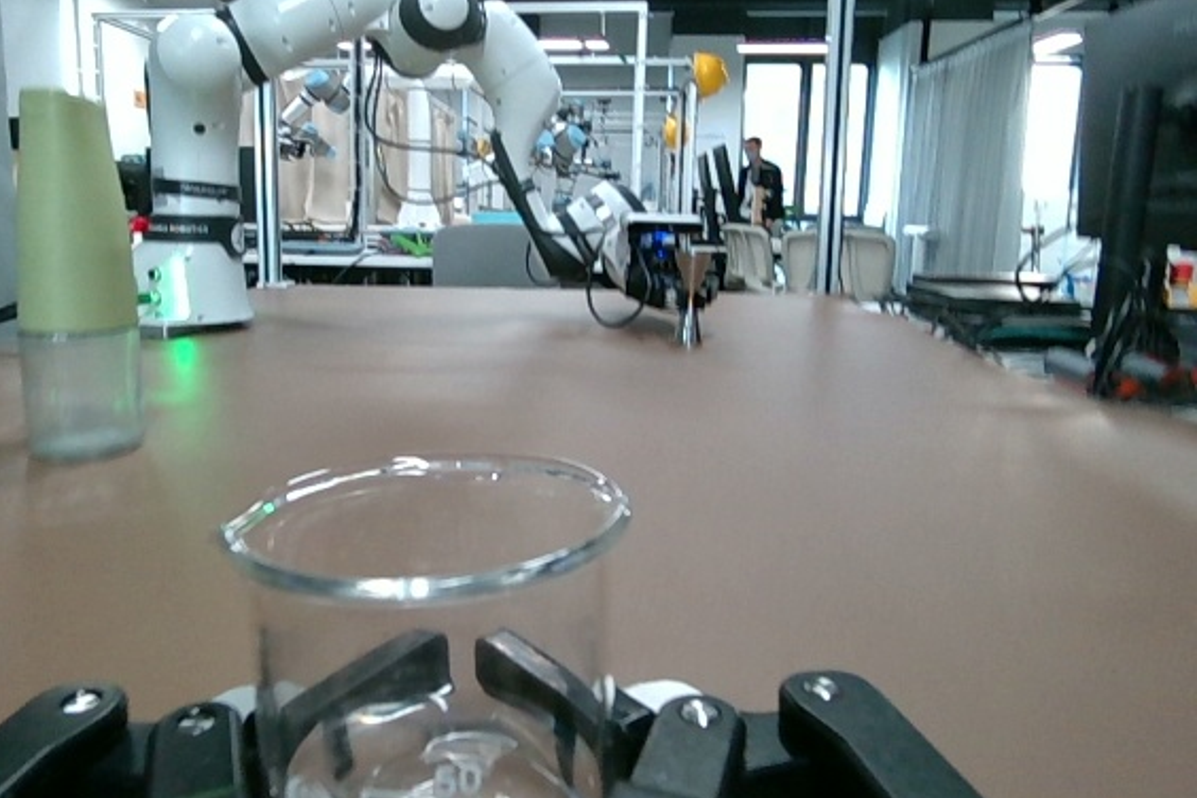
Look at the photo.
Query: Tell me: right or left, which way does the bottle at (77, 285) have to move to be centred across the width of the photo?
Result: Right.
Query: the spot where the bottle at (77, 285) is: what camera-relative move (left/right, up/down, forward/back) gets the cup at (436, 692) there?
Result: 0.271 m left, 0.078 m up and 0.413 m forward.
